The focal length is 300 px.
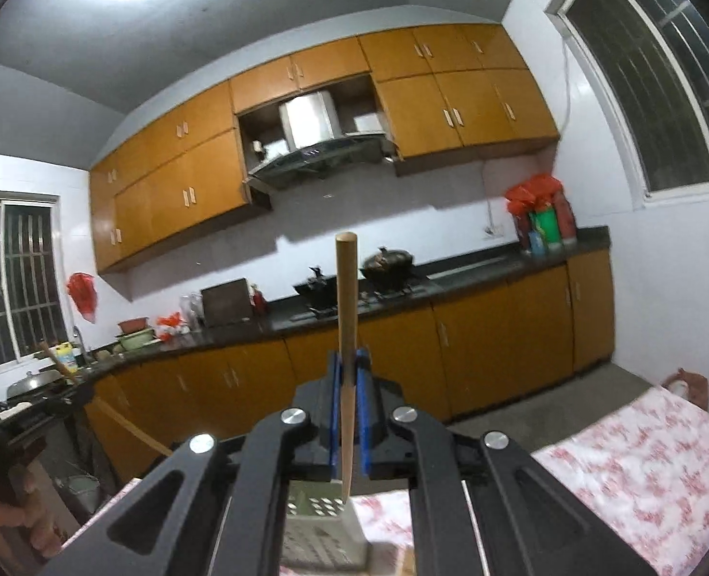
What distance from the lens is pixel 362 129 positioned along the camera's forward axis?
1.860 meters

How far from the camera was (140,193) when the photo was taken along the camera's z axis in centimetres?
168.2

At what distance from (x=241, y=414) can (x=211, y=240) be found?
1.300 m

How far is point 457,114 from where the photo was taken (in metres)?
1.450

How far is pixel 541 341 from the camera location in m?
1.345

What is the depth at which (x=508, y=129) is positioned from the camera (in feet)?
4.680

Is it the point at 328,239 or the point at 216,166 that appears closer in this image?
the point at 216,166

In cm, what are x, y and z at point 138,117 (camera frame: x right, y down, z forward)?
(-179.5, -143.3, 167.2)

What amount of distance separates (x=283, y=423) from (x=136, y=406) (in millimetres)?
2096

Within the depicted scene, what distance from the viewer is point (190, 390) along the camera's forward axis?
1.570 meters

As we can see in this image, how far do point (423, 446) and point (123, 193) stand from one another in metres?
2.555

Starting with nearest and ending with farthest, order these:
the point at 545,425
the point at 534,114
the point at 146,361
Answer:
the point at 545,425, the point at 534,114, the point at 146,361

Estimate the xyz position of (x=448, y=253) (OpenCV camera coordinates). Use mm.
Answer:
(628, -232, 1899)

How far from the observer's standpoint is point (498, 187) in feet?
5.975

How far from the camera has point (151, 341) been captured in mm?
1956

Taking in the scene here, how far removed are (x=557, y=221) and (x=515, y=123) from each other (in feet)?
2.234

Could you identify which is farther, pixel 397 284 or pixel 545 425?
pixel 397 284
